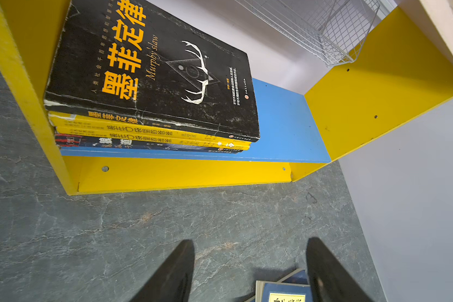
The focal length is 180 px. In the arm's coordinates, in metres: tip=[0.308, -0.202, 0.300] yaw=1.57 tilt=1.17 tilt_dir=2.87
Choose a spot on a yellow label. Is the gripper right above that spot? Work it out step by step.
Yellow label: at (285, 301)
Spot straight below the gripper: (146, 278)
Gap right in the image ~ 0.249 m
Gap up in the image ~ -0.034 m
Image right, in the arm's axes = (cos(yaw), sin(yaw)) = (cos(1.57), sin(1.57)) = (0.001, 1.000)
Image up, in the arm's axes = (-sin(yaw), cos(yaw)) = (-1.000, 0.001)
Move = gap right * image right + gap up * image up = 0.249 * (0.001, 1.000) + (-0.034) * (-1.000, 0.001) = (0.034, 0.249) m
New position = tip + move = (0.308, -0.202) + (0.034, 0.249) = (0.342, 0.047) m
Length of the move = sqrt(0.034**2 + 0.249**2) = 0.251 m
Lined up (within 0.02 m)? 0.251 >= 0.02, so no
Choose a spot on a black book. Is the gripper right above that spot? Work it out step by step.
Black book: at (139, 68)
Spot straight below the gripper: (146, 278)
Gap right in the image ~ -0.089 m
Gap up in the image ~ 0.160 m
Image right, in the arm's axes = (cos(yaw), sin(yaw)) = (cos(1.57), sin(1.57)) = (0.001, 1.000)
Image up, in the arm's axes = (-sin(yaw), cos(yaw)) = (-1.000, 0.001)
Move = gap right * image right + gap up * image up = -0.089 * (0.001, 1.000) + 0.160 * (-1.000, 0.001) = (-0.160, -0.089) m
New position = tip + move = (0.308, -0.202) + (-0.160, -0.089) = (0.148, -0.291) m
Length of the move = sqrt((-0.160)**2 + (-0.089)**2) = 0.183 m
Lined up (within 0.02 m)? 0.183 >= 0.02, so no
